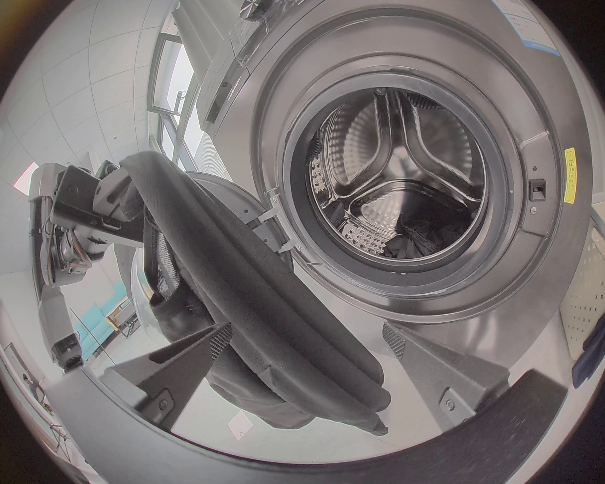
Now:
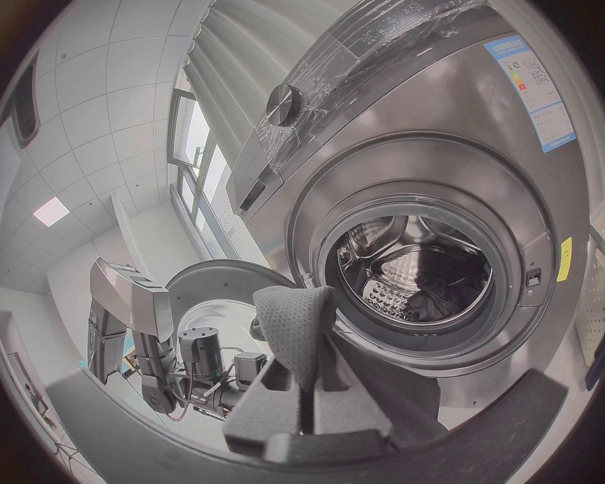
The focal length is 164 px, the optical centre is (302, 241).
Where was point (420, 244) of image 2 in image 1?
[404, 180]
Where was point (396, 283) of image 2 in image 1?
[376, 228]
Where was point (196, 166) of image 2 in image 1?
[176, 113]
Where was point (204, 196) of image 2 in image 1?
[185, 146]
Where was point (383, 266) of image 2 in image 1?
[363, 208]
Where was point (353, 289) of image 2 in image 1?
[327, 219]
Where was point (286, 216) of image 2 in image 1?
[252, 114]
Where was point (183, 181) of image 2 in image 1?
[163, 130]
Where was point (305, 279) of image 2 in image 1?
[271, 197]
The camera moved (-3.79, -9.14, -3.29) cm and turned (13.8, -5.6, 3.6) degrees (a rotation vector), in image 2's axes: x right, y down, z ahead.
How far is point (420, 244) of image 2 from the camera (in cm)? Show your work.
In image 1: (404, 180)
Lens distortion: too large to triangulate
Depth ≈ 42.1 cm
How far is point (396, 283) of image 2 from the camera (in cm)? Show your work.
In image 1: (376, 228)
Lens distortion: too large to triangulate
Depth ≈ 53.0 cm
